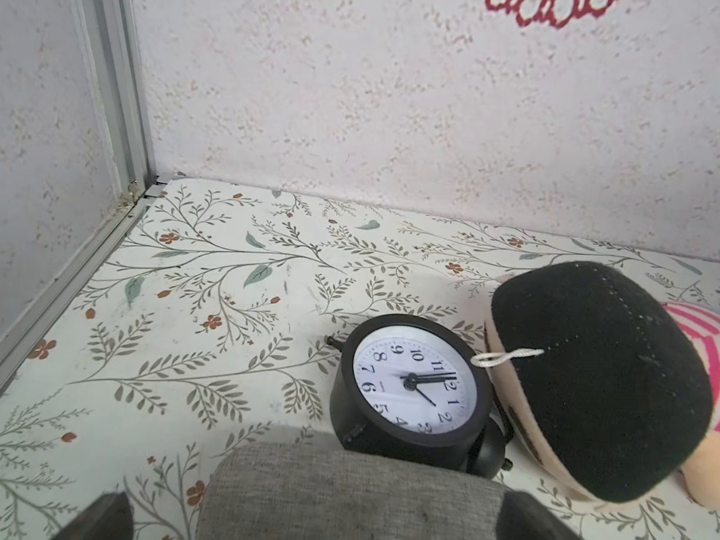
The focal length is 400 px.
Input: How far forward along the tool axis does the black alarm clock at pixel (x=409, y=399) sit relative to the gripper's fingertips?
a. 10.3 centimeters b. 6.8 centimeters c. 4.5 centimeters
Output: a. 10.3 centimeters
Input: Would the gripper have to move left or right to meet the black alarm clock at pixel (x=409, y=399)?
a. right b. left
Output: a. right
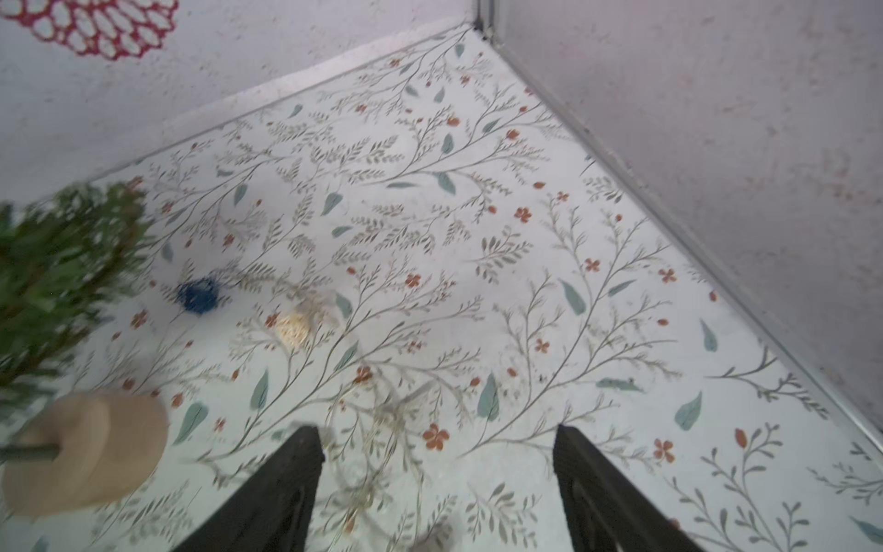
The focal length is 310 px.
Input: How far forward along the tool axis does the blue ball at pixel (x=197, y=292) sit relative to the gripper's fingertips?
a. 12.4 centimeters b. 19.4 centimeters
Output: b. 19.4 centimeters
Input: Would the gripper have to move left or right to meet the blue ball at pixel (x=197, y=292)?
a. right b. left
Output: b. left
